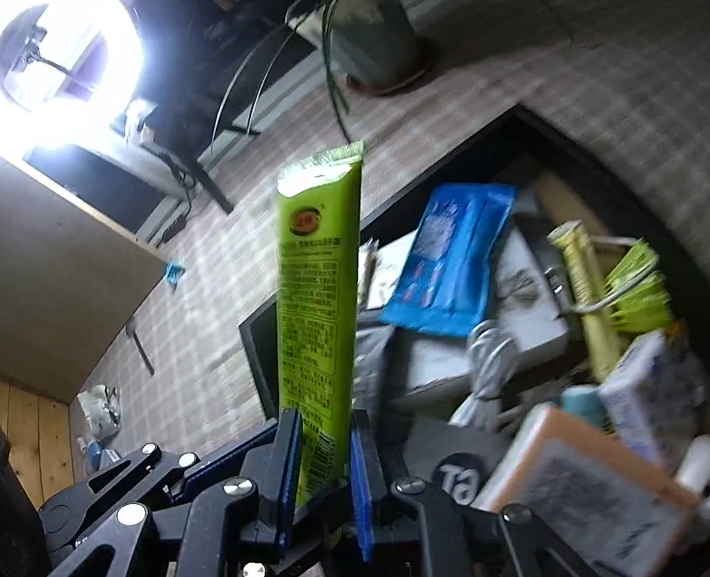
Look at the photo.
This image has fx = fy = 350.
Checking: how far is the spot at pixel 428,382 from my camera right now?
~7.4 in
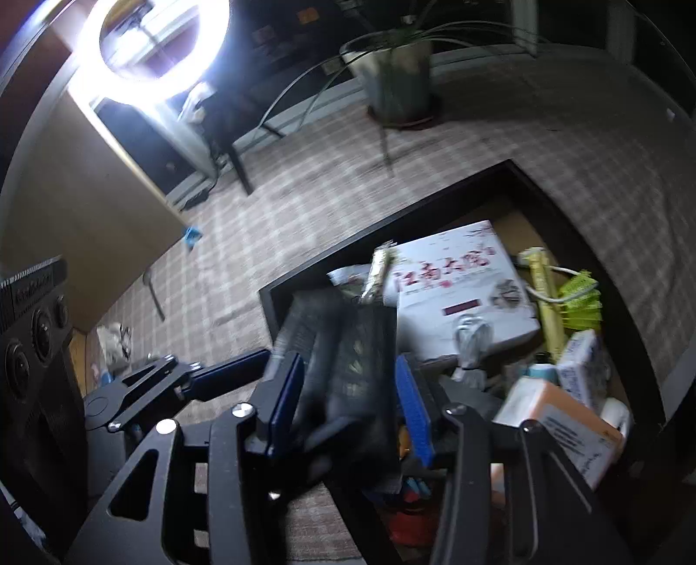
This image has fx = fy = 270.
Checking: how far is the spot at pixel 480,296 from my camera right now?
~7.6 in
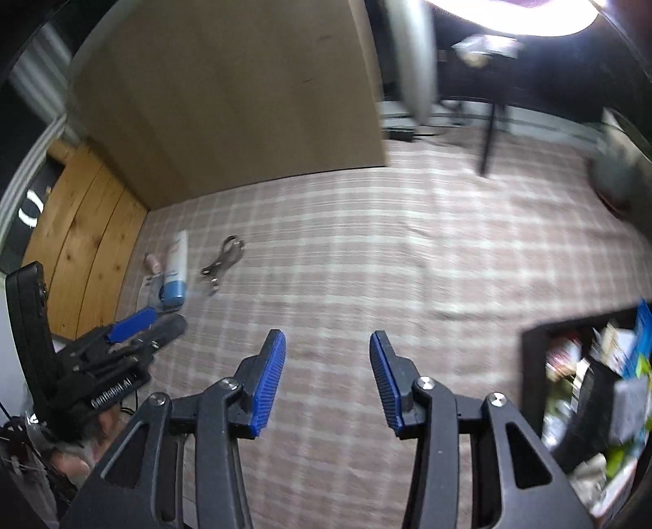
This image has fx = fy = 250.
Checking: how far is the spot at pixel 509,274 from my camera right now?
~9.1 in
